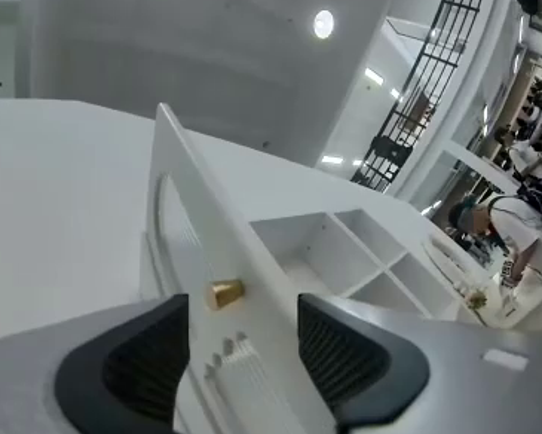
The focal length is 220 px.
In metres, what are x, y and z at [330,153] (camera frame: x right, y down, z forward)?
(1.685, -1.741, 6.050)

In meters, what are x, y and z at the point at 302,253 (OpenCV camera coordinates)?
(0.141, 0.165, 1.013)

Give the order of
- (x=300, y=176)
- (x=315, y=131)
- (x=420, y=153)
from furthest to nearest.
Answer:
(x=315, y=131) → (x=420, y=153) → (x=300, y=176)

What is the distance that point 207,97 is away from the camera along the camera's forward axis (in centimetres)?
430.0

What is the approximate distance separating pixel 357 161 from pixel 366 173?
107.7 centimetres

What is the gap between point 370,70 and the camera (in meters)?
4.78

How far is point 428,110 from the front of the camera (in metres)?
3.93

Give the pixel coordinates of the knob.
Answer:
(223, 290)

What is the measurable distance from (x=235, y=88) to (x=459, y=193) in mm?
6641

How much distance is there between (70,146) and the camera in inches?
35.76

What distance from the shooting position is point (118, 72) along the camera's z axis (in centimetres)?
303.1

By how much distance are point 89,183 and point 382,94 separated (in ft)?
21.98

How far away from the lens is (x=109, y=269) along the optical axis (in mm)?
585

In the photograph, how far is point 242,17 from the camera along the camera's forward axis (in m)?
3.41

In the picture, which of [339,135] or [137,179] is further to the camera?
[339,135]

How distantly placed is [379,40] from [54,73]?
7.14 metres

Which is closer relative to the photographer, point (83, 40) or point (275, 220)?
point (275, 220)

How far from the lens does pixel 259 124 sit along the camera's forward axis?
537.0cm
